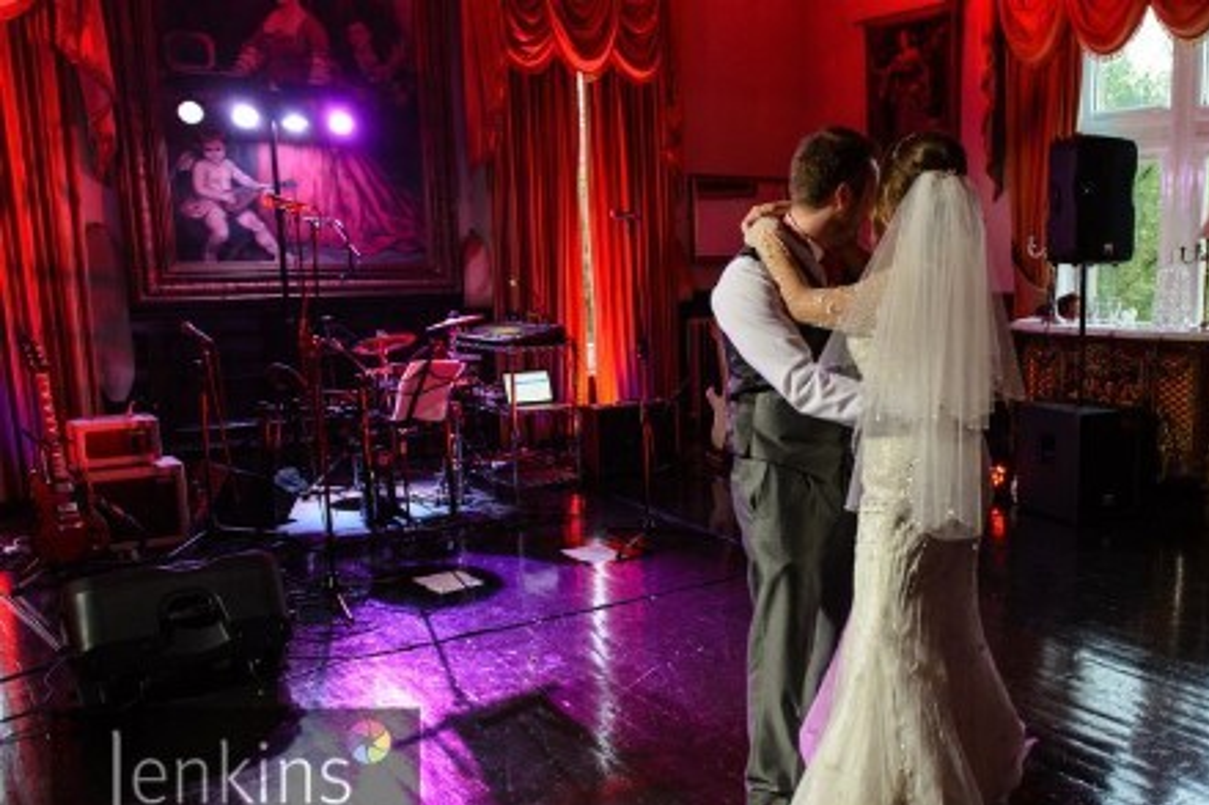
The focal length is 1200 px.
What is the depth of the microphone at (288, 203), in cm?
473.8
